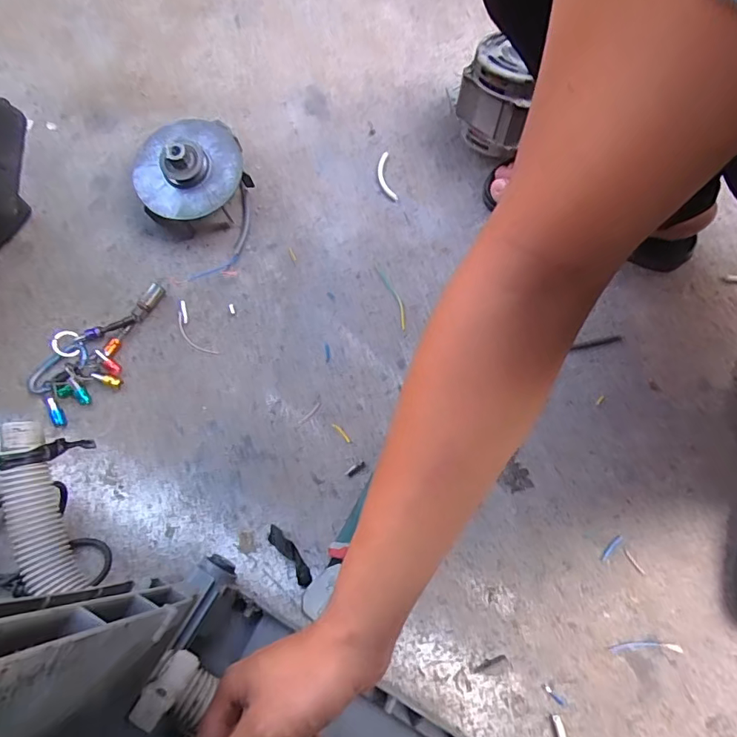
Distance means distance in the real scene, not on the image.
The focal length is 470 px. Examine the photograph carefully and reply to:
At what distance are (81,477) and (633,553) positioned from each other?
622 millimetres

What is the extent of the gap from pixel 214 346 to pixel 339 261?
0.635 ft

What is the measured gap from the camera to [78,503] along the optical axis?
532mm

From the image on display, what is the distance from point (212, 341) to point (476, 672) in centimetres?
47.2

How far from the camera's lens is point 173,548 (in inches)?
20.41

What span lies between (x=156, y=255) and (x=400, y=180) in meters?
0.345

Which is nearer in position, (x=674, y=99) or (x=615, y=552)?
(x=674, y=99)

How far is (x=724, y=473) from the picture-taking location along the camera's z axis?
0.535 metres

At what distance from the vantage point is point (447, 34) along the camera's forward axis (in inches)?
29.25

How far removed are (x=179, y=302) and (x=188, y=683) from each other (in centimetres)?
41.1

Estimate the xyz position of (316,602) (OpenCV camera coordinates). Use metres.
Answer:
(-0.053, 0.237, 0.480)

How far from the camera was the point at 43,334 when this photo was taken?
59.2 centimetres

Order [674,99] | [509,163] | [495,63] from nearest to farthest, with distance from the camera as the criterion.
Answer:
[674,99]
[495,63]
[509,163]

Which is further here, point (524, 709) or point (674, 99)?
point (524, 709)

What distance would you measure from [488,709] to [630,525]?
0.801 ft

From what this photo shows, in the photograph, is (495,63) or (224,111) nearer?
(495,63)

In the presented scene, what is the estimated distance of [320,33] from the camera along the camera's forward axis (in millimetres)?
754

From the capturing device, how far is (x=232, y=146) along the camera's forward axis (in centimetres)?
62.4

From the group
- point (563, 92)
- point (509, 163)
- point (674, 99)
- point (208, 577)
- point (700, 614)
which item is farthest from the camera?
point (509, 163)

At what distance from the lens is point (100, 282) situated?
2.022 feet

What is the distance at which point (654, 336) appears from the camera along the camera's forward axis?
0.588 meters

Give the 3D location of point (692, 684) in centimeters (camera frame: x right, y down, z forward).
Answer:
(33.0, 32.2, 48.2)

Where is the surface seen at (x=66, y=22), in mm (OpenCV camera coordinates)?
(-486, -556, 762)
